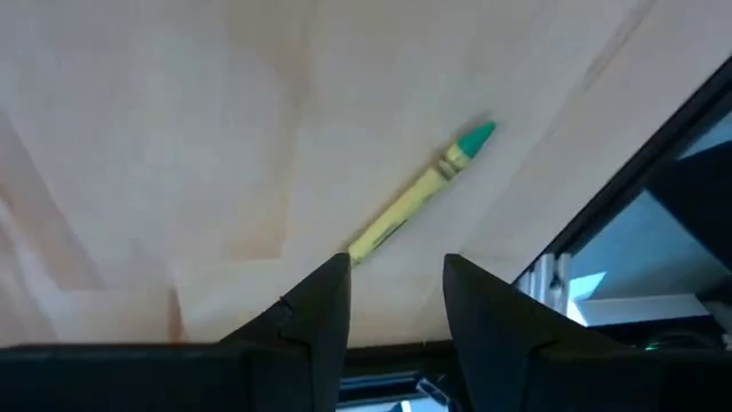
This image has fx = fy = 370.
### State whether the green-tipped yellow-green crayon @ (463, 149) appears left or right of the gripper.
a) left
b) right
b

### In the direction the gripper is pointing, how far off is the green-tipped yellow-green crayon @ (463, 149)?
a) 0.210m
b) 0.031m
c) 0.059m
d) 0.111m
b

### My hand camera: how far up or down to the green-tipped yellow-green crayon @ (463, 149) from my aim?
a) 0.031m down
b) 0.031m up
b

